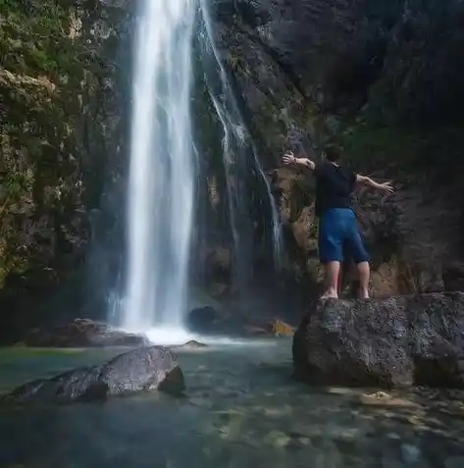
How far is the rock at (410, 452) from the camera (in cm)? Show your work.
Endpoints: (410, 444), (410, 464)
True span: about 10.5 cm
Span in the image = 464 - 444 = 20 px
Focal length: about 590 px
Depth = focal length * true span / span in the image = 590 * 10.5 / 20 = 309.8 cm
